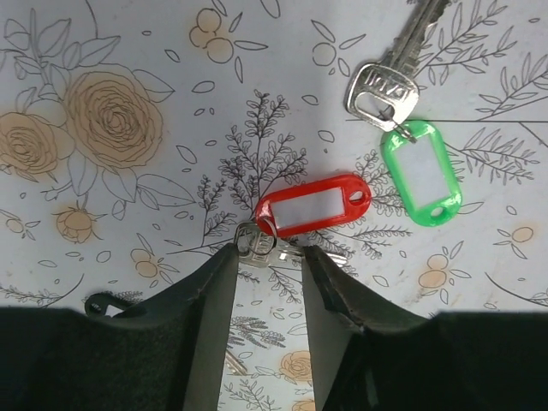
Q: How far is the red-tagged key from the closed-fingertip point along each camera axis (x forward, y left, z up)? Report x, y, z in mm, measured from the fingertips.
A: -8, -23, 21
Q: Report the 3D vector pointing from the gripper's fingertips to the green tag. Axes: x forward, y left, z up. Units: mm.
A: -19, -60, 36
